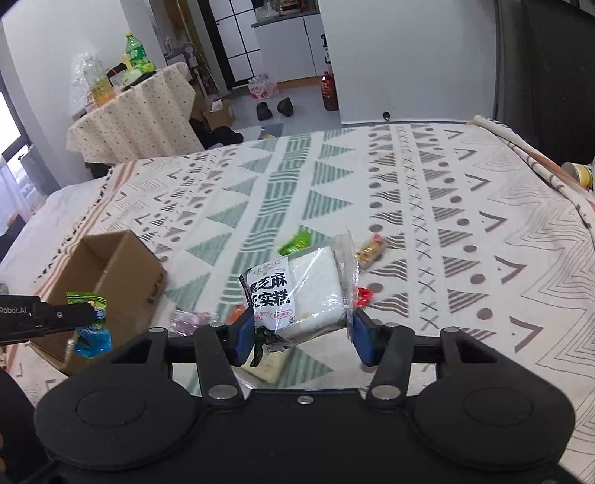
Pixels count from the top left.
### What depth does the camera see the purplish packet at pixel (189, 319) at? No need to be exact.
Around 29 centimetres.

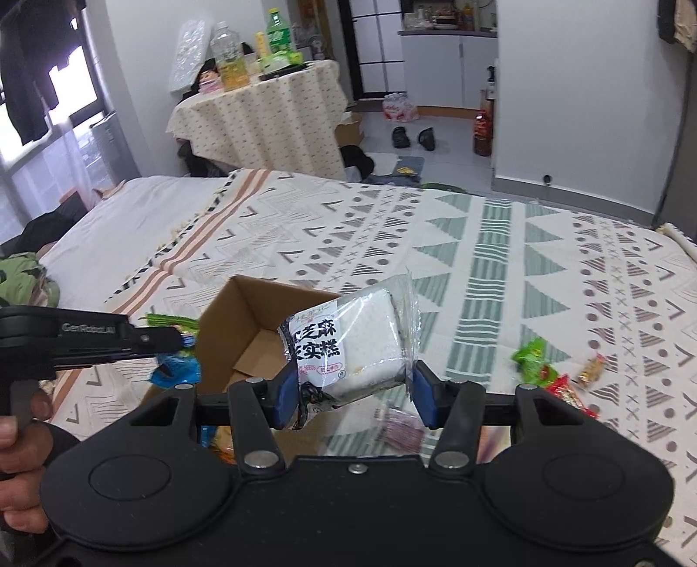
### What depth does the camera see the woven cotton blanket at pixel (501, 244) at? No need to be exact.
Around 49 centimetres.

